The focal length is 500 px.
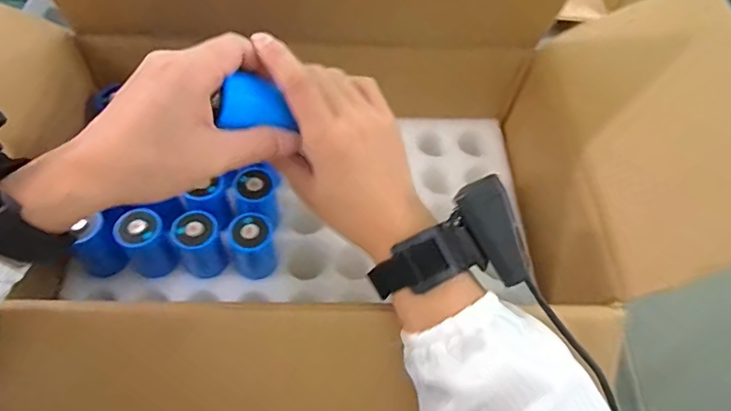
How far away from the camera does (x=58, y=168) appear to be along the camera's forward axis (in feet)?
0.87

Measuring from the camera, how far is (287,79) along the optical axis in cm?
30.9

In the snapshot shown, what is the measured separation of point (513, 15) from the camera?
0.47m

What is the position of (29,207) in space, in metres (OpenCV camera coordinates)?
(-0.176, 0.001, 0.252)

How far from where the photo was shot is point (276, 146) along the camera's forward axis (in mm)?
321

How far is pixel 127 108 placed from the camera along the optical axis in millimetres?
277

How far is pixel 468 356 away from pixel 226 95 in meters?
0.21

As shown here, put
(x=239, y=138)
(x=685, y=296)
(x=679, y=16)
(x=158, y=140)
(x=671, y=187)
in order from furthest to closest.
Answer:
(x=685, y=296)
(x=679, y=16)
(x=671, y=187)
(x=239, y=138)
(x=158, y=140)

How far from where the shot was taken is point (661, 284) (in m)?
0.37

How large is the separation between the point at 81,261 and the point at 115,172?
0.24 meters

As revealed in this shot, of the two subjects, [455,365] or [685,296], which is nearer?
[455,365]

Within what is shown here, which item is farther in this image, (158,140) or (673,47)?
(673,47)

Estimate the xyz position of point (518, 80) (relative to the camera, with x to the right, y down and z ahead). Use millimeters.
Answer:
(167, -138, 563)

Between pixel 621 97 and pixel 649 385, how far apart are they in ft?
2.99

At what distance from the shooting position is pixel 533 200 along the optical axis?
1.713 feet

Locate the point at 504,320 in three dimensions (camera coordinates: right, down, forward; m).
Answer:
(0.088, 0.073, 0.322)

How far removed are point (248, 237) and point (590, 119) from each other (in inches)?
12.46

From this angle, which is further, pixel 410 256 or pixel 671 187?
pixel 671 187

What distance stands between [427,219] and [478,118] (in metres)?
0.30

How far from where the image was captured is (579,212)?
43.9cm

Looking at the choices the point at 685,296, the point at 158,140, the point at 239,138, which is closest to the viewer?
the point at 158,140

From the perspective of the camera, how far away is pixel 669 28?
441mm

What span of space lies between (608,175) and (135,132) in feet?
1.18
